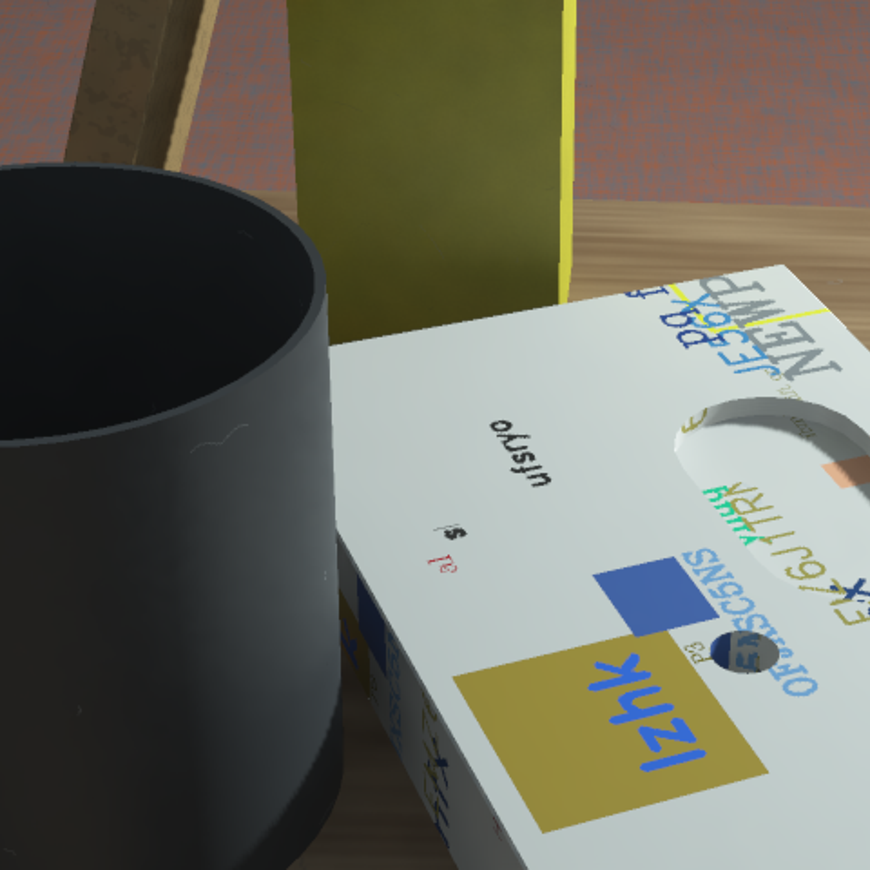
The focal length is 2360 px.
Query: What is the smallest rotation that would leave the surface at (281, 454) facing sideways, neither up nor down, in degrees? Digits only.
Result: 0
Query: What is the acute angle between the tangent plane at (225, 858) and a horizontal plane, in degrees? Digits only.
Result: 89
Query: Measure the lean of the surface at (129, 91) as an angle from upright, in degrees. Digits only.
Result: 0
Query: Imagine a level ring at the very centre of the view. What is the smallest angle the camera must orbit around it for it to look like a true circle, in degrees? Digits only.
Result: 58
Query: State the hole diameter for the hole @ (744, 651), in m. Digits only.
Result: 0.012
